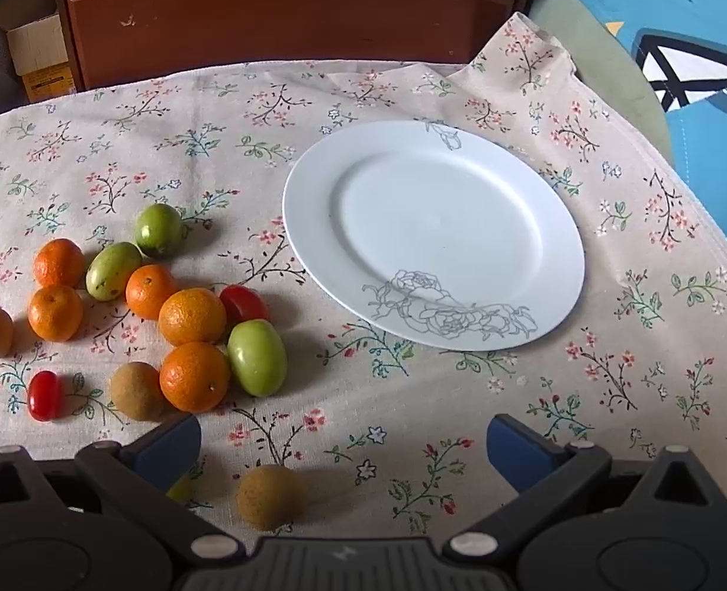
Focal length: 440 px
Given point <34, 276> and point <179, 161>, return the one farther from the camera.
point <179, 161>
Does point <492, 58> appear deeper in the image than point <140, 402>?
yes
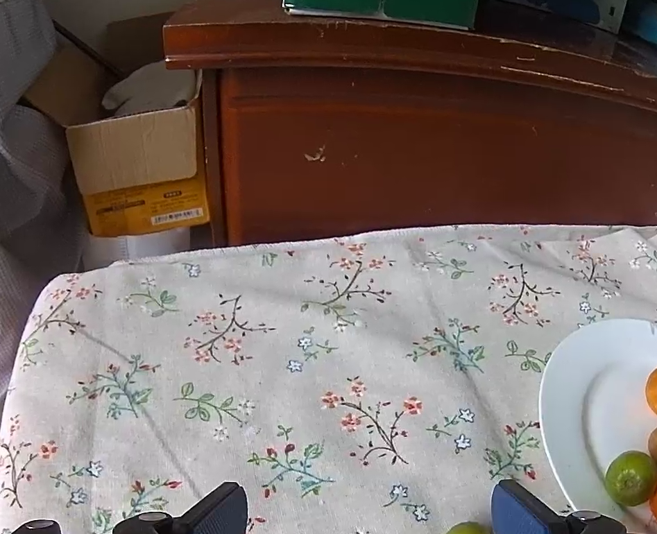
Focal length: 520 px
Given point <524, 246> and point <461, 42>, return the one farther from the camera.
point <524, 246>
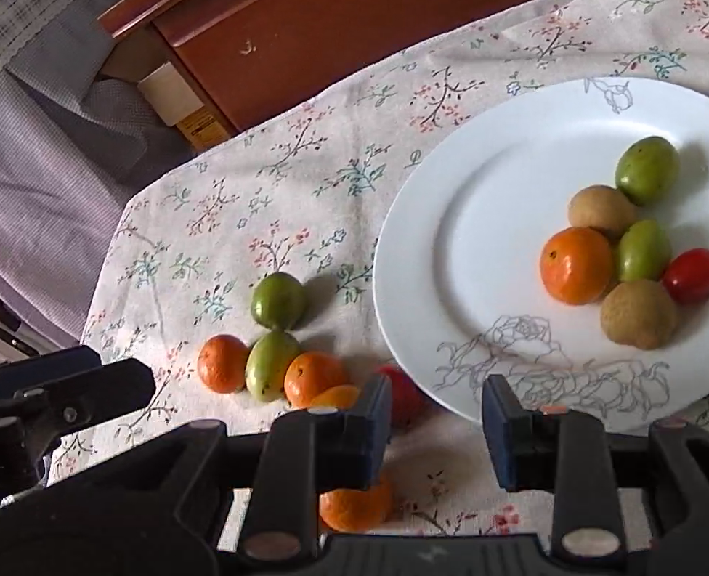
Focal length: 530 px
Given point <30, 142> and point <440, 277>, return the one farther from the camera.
point <30, 142>
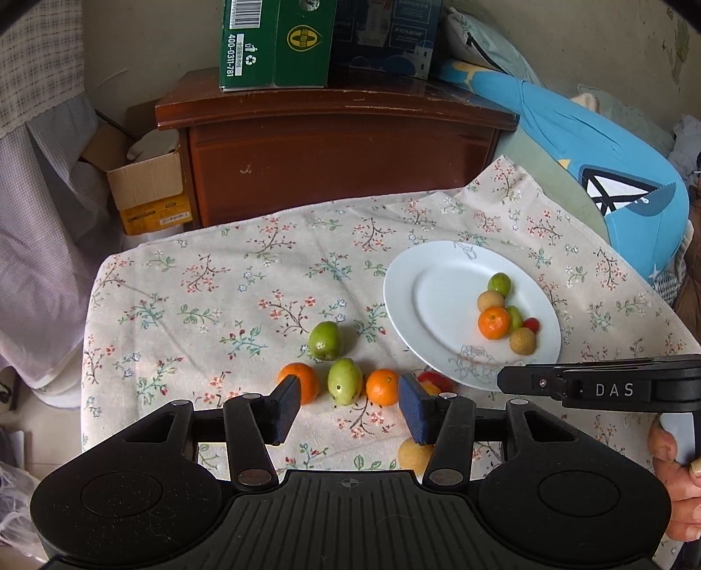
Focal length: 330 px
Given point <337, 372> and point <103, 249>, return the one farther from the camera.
point <103, 249>
